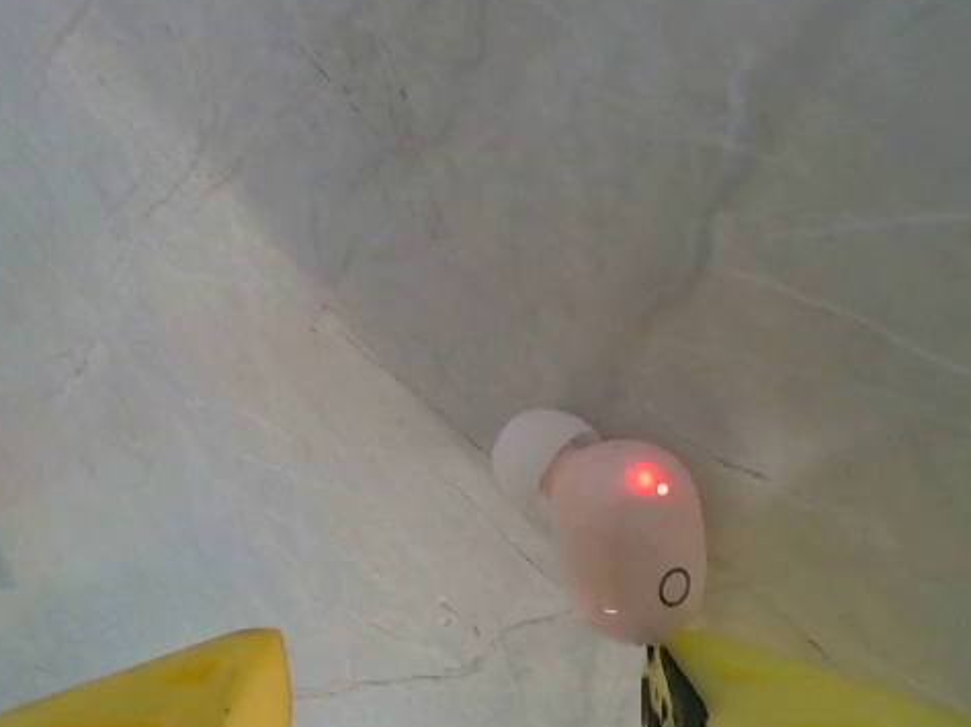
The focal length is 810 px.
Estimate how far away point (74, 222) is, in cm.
14.9
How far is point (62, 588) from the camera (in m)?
0.22
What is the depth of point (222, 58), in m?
0.11
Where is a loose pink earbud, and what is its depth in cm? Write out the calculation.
Location: (627, 525)
Edge pixels: (551, 410), (685, 626)
Apparent size = √((685 - 551)² + (626 - 410)²) = 254 px
Real size ≈ 2.8 cm
Depth = focal length × real size / apparent size = 810 × 2.8 / 254 = 8.9 cm
